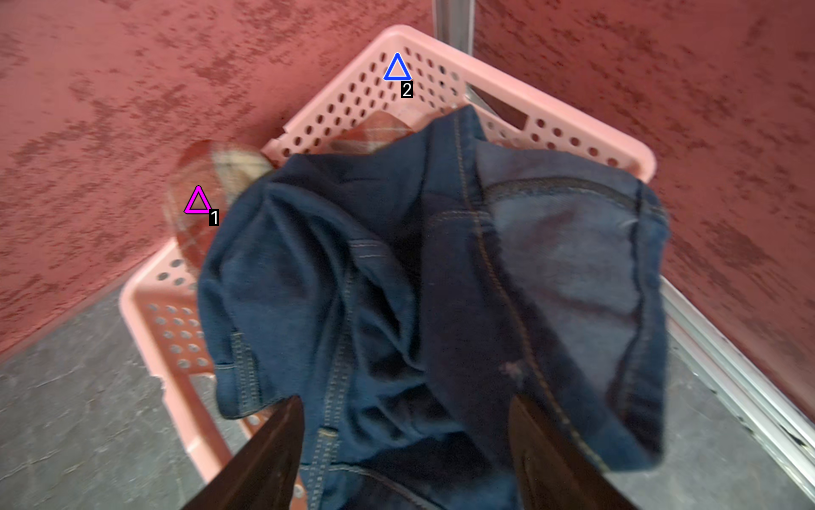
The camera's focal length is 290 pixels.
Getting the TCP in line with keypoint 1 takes 14.7 cm left and 2.2 cm up.
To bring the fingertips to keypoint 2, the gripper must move 0.0 cm left, 11.0 cm up and 28.7 cm forward.
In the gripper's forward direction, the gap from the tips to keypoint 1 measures 14.3 cm.
